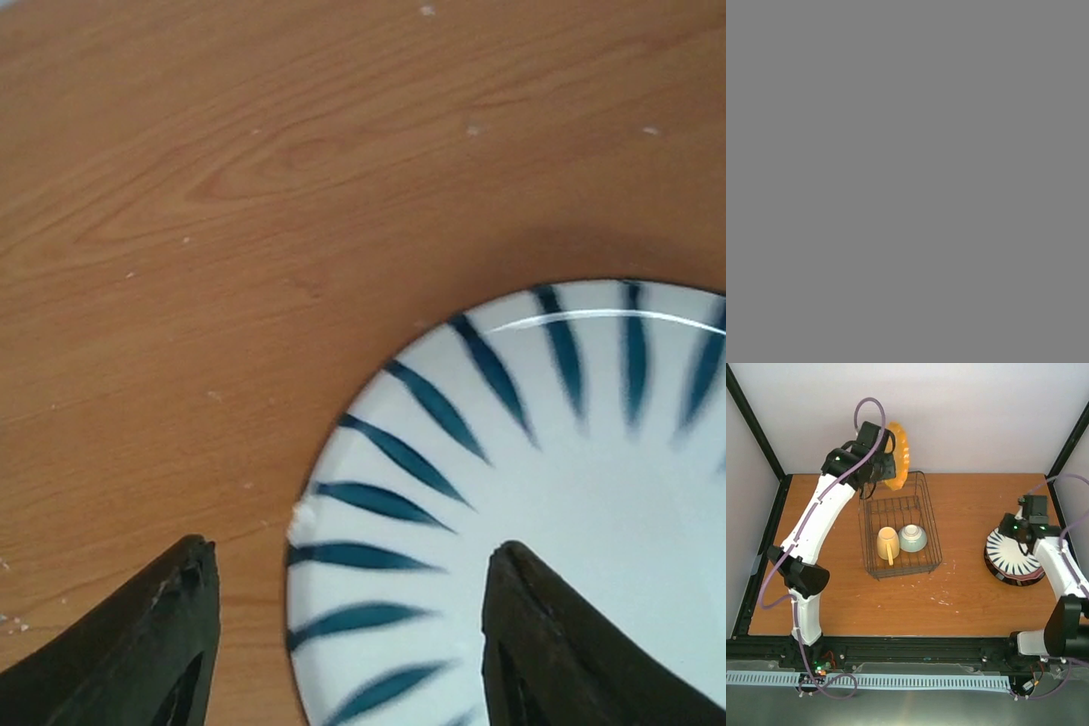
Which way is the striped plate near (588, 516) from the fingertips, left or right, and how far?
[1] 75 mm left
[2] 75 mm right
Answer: 2
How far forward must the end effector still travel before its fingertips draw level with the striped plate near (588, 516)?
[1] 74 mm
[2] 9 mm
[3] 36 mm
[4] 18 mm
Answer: 1
